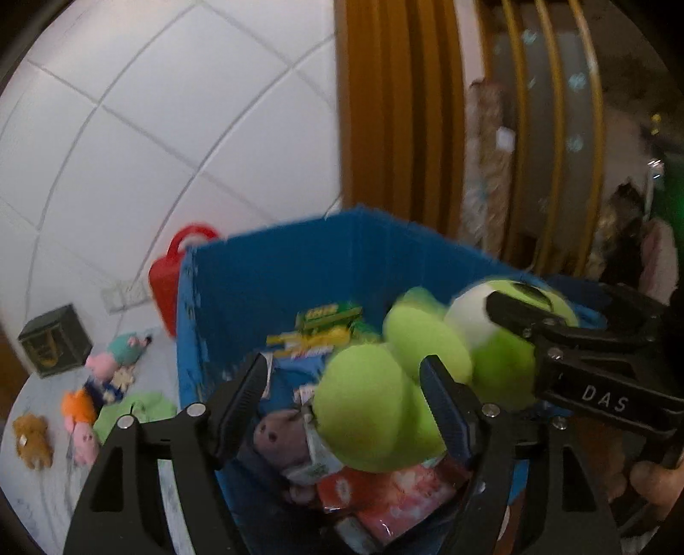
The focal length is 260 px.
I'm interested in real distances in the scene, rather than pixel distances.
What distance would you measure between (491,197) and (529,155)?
0.374m

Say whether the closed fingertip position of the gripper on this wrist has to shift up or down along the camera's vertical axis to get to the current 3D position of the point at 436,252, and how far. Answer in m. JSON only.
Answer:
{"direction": "up", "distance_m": 0.095}

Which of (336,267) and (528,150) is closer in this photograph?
(336,267)

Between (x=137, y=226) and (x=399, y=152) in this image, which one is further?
(x=399, y=152)

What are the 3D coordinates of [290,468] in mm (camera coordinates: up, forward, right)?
(-164, 196, -46)

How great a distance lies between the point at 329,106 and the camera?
2.208ft

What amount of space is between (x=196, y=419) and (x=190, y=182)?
72.3 centimetres

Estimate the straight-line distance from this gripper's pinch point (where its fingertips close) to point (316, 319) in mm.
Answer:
487

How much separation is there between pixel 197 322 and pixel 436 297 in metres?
0.368

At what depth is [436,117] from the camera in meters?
0.692

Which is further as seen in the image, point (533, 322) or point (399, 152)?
point (399, 152)

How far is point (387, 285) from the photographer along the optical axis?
1.804 feet

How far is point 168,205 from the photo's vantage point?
0.586 meters

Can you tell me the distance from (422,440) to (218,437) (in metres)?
0.111

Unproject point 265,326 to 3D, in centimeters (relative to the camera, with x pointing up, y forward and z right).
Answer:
(-8.8, 58.7, -17.4)

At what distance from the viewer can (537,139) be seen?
840mm

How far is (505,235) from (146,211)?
4.929 ft

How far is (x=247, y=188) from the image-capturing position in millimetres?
682

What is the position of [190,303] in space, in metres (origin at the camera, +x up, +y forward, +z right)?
(-0.017, 0.255, -0.165)

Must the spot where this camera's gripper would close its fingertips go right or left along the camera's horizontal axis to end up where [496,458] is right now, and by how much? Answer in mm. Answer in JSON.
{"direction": "right", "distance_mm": 41}

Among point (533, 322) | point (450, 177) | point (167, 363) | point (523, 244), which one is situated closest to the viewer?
point (533, 322)

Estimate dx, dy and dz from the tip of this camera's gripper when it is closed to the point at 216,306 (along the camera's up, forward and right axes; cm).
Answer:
(0.0, 34.1, -24.1)

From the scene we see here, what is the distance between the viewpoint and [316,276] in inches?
24.23

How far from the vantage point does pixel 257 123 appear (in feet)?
1.990

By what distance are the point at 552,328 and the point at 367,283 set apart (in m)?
0.530

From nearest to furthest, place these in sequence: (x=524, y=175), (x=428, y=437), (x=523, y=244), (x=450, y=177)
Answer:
1. (x=428, y=437)
2. (x=450, y=177)
3. (x=524, y=175)
4. (x=523, y=244)

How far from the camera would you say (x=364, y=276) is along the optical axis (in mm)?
620
